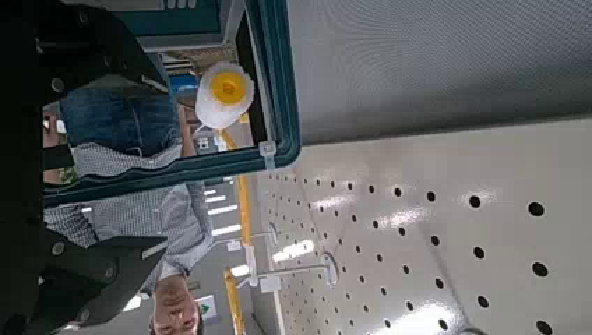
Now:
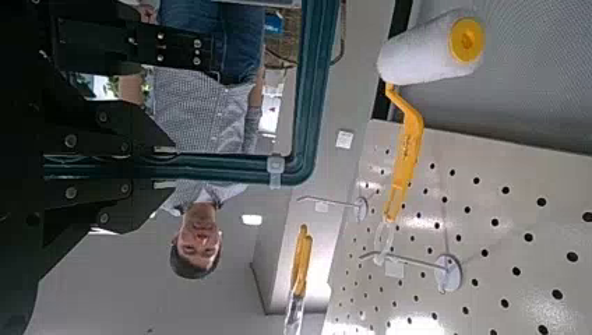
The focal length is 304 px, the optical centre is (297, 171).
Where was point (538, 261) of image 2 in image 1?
[363, 236]
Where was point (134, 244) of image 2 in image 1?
out of view
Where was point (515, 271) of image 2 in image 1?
[357, 249]
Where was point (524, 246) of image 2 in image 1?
[354, 226]
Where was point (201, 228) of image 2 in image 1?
[173, 303]
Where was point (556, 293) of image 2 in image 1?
[380, 257]
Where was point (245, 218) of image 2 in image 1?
[232, 272]
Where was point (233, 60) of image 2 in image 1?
[150, 130]
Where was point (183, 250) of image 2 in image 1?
[161, 333]
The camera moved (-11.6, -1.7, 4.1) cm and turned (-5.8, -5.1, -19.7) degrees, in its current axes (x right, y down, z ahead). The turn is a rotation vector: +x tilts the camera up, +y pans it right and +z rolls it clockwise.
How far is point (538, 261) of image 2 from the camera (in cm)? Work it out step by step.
Same point in image 1: (363, 236)
Lens distortion: small
With the camera's turn undone = (363, 236) rotated by (5.8, 5.1, 19.7) degrees = (369, 229)
Disparity in x = 369 − 538 = -169 px
Pixels from centre = 369 − 297 = 72 px
Depth = (focal length × move right − pixels from centre × move ahead) ÷ disparity = (304 × (-11.6) − 72 × 4.1) ÷ (-169) = (-3526.4 − 295.2) ÷ (-169) = -3821.6 ÷ (-169) = 22.6 cm
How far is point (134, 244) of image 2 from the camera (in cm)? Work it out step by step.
Same point in image 1: out of view, so can't triangulate
Depth ≈ 323.4 cm
